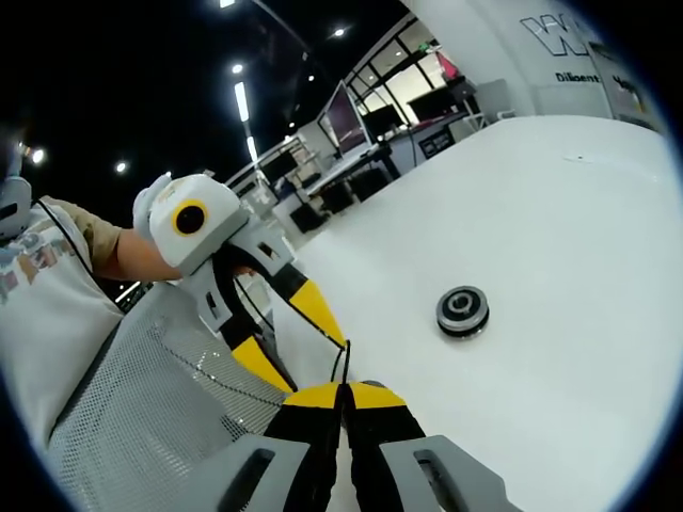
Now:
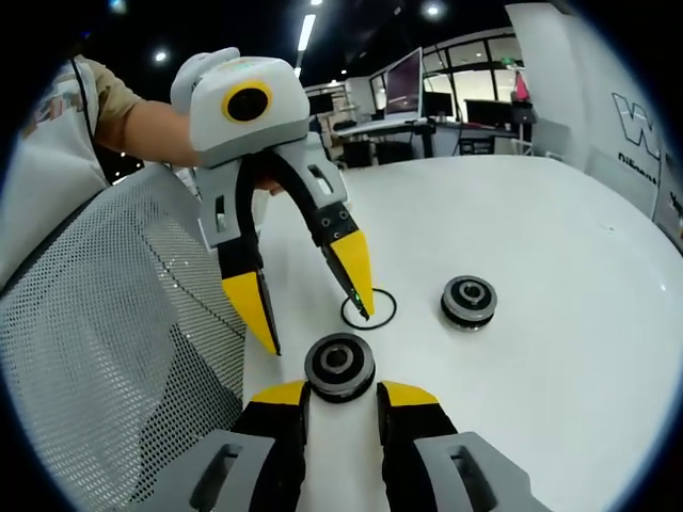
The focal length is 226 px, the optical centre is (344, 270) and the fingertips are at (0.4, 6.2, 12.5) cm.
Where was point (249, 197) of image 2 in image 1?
[230, 285]
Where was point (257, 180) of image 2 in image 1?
[233, 269]
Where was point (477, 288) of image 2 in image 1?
[465, 297]
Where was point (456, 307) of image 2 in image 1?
[449, 323]
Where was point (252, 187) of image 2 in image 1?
[230, 276]
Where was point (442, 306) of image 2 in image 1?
[438, 325]
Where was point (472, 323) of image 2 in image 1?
[469, 332]
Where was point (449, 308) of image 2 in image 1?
[444, 326]
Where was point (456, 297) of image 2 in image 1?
[447, 313]
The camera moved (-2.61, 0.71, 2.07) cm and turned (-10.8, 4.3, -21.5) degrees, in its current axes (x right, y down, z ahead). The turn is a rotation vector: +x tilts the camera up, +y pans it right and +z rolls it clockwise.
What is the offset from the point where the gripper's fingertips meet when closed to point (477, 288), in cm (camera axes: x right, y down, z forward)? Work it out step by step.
Match in image 1: (465, 297)
Lens distortion: too large to triangulate
Depth ≈ 14.3 cm
Right of the camera ≈ 9.7 cm
Down from the camera ≈ 1.3 cm
Offset = (right, down, depth) - fingertips = (9.7, 1.3, 14.3) - (0.4, 6.2, 12.5) = (9.3, -4.9, 1.8) cm
Is that point where the fingertips would close? no
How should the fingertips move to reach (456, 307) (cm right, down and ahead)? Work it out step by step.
Match in image 1: (449, 323)
Lens distortion: too large to triangulate
Depth ≈ 13.8 cm
Right of the camera ≈ 7.6 cm
Down from the camera ≈ 2.5 cm
Offset = (right, down, depth) - fingertips = (7.6, 2.5, 13.8) - (0.4, 6.2, 12.5) = (7.2, -3.7, 1.3) cm
Is that point where the fingertips would close? no
